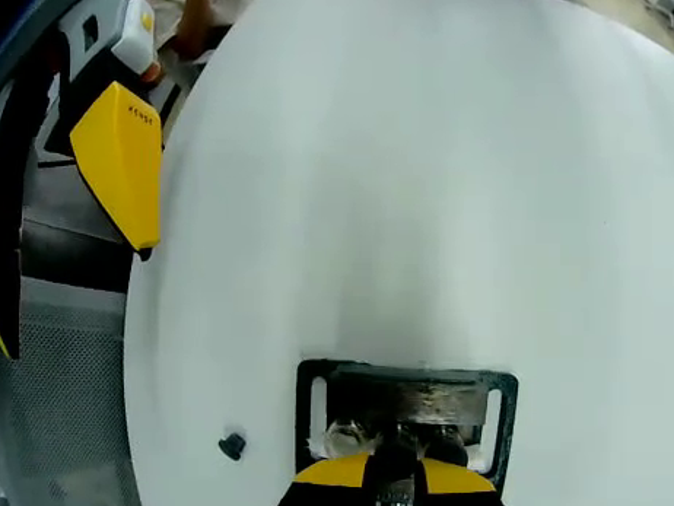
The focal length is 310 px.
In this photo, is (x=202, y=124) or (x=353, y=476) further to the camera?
(x=202, y=124)

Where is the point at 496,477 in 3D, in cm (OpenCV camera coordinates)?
(9.5, 13.7, 13.4)

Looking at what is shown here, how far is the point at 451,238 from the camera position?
18.8cm

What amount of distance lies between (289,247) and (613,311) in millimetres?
234

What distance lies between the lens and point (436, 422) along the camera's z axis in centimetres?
12.2

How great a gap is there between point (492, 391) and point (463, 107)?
0.694 feet

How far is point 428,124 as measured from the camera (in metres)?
0.215

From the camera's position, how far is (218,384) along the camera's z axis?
0.197 m

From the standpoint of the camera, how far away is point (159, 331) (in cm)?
22.1

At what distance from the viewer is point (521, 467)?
0.449ft

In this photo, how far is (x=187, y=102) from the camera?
0.953ft

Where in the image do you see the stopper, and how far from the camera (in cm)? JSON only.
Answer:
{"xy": [231, 446], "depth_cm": 17.3}

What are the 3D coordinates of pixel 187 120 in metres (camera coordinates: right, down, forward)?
(-0.161, -0.145, 0.280)

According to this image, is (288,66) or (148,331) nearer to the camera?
(148,331)

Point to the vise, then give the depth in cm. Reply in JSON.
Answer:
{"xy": [410, 395], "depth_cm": 12.9}

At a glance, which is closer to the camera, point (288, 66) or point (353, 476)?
point (353, 476)

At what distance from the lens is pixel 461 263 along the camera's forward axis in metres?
0.183

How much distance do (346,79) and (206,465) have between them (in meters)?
0.336

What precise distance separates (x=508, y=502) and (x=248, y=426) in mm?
189
